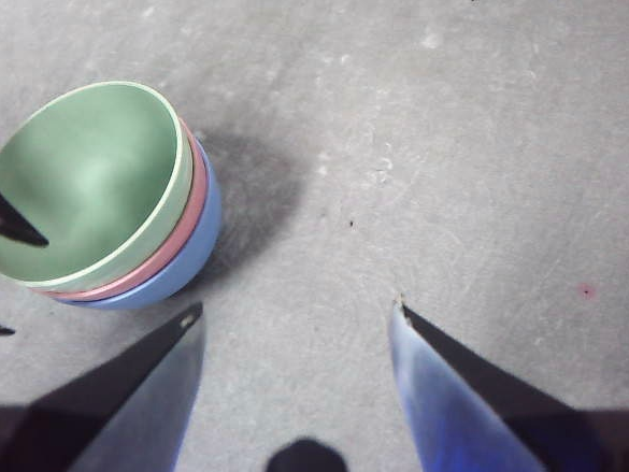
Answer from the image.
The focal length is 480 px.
If this photo were rotated a quarter turn anticlockwise, which part would the blue bowl near [186, 265] end up in, top or bottom?
1) bottom
2) top
1

Would the horizontal pixel coordinate of the centre be smaller than that of the blue bowl near [186, 265]?
1) no
2) yes
1

